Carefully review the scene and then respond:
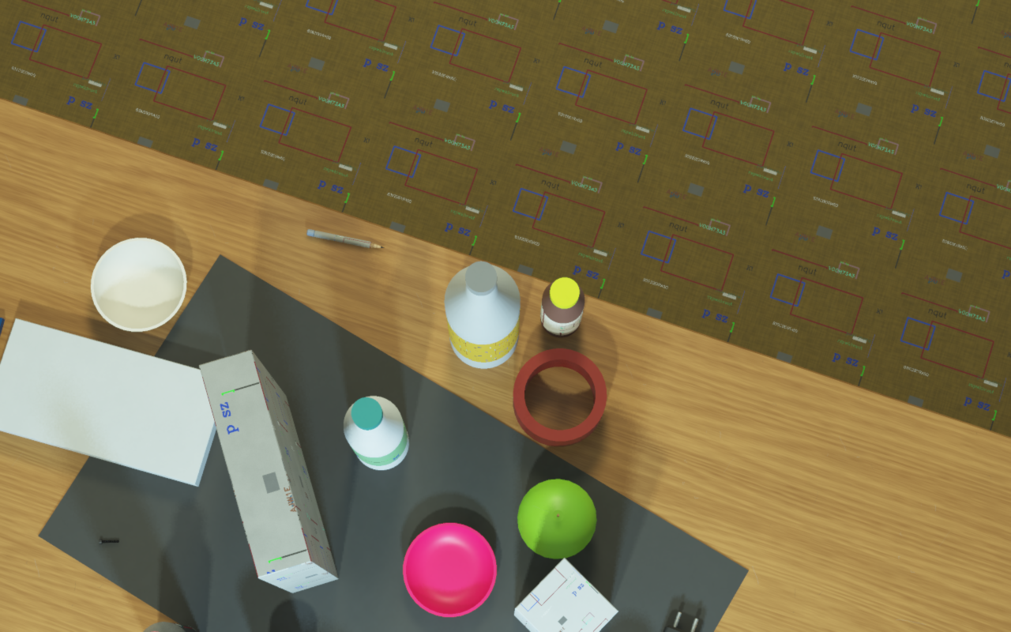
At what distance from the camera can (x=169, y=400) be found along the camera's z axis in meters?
2.053

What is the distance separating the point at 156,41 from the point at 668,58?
2.697 feet

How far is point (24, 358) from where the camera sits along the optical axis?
6.764 feet

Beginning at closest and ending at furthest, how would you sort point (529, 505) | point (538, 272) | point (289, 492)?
point (289, 492) → point (529, 505) → point (538, 272)

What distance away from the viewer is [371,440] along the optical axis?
190.2 centimetres

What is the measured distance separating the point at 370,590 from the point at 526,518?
192mm

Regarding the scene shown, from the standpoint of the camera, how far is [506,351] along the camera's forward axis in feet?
6.663

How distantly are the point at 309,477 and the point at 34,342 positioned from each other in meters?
0.331

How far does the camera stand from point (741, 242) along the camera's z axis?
9.879 feet

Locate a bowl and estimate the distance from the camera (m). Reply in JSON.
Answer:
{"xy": [449, 569], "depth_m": 2.041}

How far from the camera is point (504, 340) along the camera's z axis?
6.428ft

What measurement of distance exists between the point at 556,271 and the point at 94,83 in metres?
0.799

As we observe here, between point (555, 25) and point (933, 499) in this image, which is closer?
point (933, 499)

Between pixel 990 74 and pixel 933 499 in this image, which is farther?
pixel 990 74

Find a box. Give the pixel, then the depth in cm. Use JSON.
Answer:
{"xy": [565, 603], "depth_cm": 185.2}

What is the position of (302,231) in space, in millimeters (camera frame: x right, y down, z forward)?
(-224, -93, 2116)

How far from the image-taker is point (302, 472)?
6.520 feet

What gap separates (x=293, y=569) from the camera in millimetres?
1780

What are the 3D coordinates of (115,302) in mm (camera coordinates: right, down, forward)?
(-426, -14, 2093)
